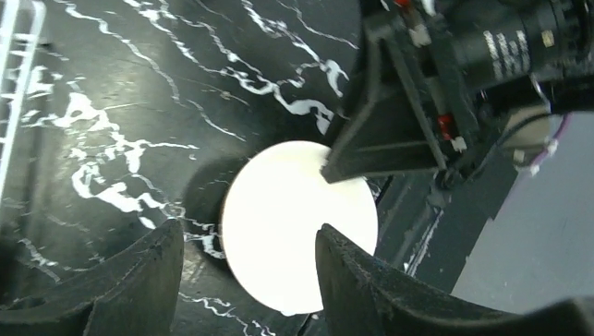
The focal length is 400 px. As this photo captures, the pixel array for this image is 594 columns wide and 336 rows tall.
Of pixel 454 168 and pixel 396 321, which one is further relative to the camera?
pixel 454 168

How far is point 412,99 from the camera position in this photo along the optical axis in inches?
8.59

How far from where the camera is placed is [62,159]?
0.854 ft

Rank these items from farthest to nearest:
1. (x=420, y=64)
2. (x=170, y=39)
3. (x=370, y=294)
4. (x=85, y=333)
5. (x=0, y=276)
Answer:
(x=170, y=39)
(x=0, y=276)
(x=420, y=64)
(x=370, y=294)
(x=85, y=333)

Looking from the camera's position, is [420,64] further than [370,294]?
Yes

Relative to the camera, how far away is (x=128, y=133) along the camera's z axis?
0.281m

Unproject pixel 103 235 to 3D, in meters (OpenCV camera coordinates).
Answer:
(-0.137, 0.048, 0.269)

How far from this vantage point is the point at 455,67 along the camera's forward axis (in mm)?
207

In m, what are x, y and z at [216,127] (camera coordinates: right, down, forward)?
(-0.063, -0.031, 0.310)

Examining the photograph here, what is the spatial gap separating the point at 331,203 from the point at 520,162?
0.882 ft

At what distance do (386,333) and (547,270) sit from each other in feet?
1.571

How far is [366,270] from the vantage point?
0.097m

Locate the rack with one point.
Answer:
(8, 94)

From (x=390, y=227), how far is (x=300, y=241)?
123mm

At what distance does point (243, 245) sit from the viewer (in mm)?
258

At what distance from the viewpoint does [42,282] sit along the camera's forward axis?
0.819 ft

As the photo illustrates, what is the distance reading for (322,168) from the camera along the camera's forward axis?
0.927 ft

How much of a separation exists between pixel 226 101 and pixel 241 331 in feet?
0.602
